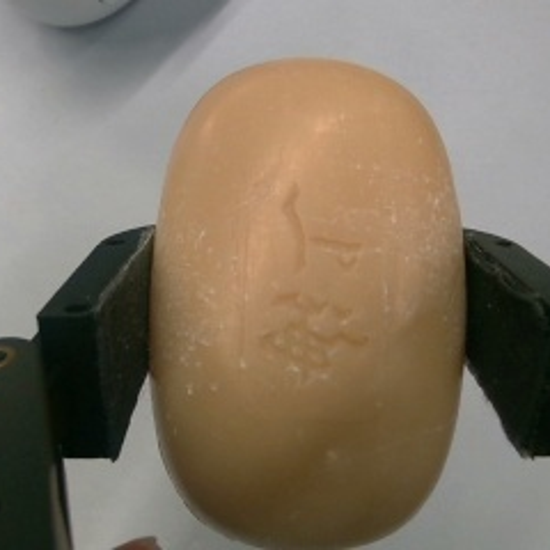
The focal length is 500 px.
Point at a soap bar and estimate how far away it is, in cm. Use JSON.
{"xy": [308, 271], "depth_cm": 7.6}
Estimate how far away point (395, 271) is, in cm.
7.8
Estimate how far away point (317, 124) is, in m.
0.081
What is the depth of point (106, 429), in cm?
7.4
